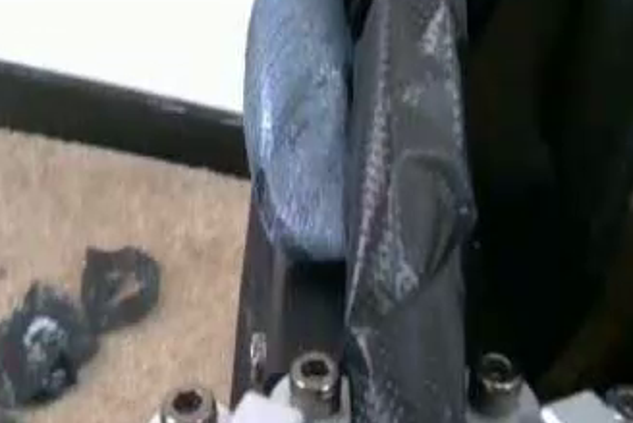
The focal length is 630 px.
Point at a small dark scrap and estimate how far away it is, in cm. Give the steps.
Pixel: (122, 281)
Edge pixels: (82, 290), (159, 290)
Size in the image = 159 - 82 = 77 px
Real size ~ 5.9 cm
Depth = focal length * real size / size in the image = 630 * 5.9 / 77 = 48.3 cm
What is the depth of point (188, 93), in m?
0.534
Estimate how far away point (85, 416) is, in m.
0.439
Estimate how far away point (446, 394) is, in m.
0.089
